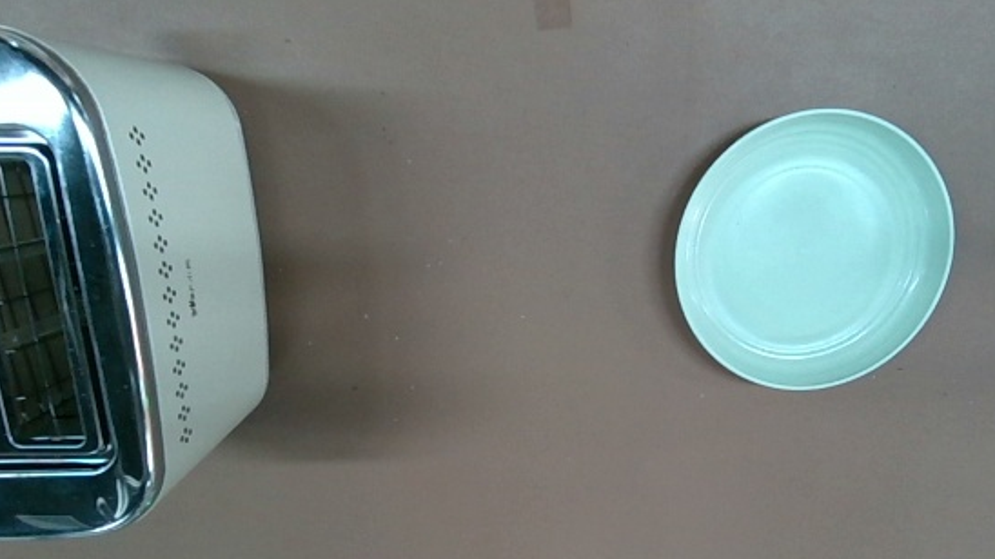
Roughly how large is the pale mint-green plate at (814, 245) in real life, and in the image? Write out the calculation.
True size ≈ 19.9 cm
Opposite edges: (711, 353), (919, 145)
Size in the image = √((919 − 711)² + (353 − 145)²) = 294 px
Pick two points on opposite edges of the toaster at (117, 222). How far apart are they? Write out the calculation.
True size ≈ 24.2 cm
Opposite edges: (117, 55), (117, 527)
Size in the image = 527 − 55 = 472 px
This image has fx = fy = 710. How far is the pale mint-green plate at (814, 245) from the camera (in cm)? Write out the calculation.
Depth = focal length × true size / size in the image = 710 × 19.9 / 294 = 48.1 cm
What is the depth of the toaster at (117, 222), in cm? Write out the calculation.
Depth = focal length × true size / size in the image = 710 × 24.2 / 472 = 36.4 cm
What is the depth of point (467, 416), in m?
0.545
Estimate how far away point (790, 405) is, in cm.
55.1
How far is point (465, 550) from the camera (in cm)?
58.0
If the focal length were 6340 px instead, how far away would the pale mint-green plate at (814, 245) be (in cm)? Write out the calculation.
Depth = focal length × true size / size in the image = 6340 × 19.9 / 294 = 429.1 cm
